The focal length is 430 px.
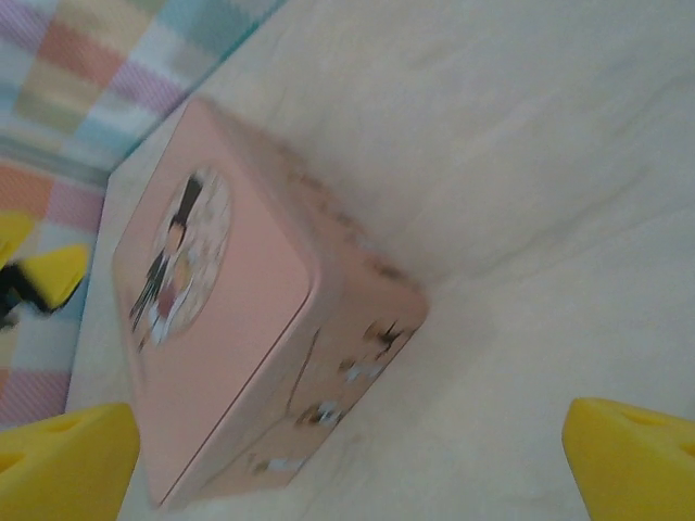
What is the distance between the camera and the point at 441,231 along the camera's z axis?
9.63 inches

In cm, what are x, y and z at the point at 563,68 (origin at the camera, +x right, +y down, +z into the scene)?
(11.2, -9.8, 21.4)

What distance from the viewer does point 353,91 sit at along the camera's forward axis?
0.332 m

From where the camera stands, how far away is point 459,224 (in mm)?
237

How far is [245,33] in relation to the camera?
1.742 feet

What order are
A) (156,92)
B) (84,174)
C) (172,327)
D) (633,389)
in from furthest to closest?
(84,174)
(156,92)
(172,327)
(633,389)

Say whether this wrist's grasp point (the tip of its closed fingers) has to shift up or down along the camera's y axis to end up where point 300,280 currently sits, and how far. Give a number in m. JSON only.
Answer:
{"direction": "up", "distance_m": 0.027}

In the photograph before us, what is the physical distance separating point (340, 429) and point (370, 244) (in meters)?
0.116

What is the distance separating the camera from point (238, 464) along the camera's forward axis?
0.233 metres

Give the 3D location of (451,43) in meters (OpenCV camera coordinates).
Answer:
(0.069, -0.139, 0.271)

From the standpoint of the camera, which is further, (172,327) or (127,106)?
(127,106)

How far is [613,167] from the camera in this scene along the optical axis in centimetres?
18.8

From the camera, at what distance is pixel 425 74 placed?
28.1cm

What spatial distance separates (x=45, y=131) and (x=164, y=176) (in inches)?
22.32

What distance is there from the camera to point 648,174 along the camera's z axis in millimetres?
177

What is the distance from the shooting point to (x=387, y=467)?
0.767ft

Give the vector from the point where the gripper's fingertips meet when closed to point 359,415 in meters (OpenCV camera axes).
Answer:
(0.009, 0.057, 0.163)

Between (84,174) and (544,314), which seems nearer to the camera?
(544,314)

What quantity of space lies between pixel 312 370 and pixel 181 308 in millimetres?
100

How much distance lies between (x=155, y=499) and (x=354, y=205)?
0.214 metres

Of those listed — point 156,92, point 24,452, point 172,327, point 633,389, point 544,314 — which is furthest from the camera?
point 156,92

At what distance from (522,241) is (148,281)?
0.254 m

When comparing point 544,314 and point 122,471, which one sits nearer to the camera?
point 122,471

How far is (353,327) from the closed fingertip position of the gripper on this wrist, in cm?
11.4

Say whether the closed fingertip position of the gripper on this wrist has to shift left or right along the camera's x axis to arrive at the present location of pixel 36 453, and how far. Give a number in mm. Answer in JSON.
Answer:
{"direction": "left", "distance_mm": 52}

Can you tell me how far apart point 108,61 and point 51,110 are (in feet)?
0.588

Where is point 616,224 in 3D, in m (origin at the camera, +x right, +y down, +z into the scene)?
(0.118, -0.016, 0.182)
